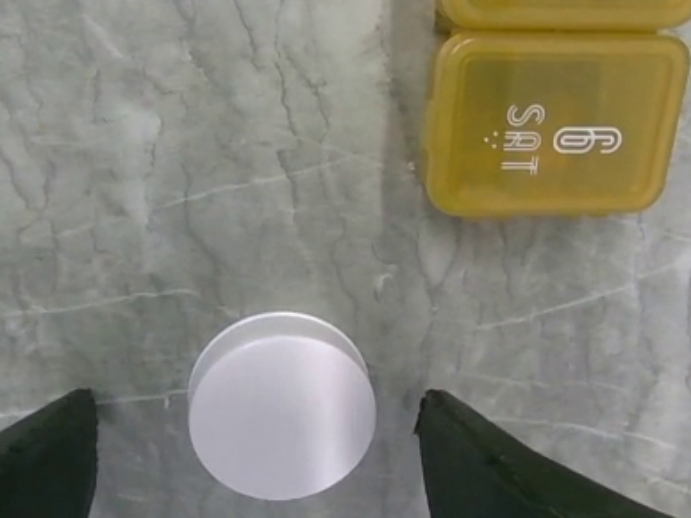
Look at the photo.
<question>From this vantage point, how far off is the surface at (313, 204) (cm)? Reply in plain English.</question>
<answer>The distance from the camera to the surface at (313, 204) is 14 cm.</answer>
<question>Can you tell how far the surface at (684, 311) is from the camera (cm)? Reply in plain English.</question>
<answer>The surface at (684, 311) has a depth from the camera of 16 cm.</answer>
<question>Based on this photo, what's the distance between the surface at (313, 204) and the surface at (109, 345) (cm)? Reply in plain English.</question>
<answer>The distance of the surface at (313, 204) from the surface at (109, 345) is about 5 cm.</answer>
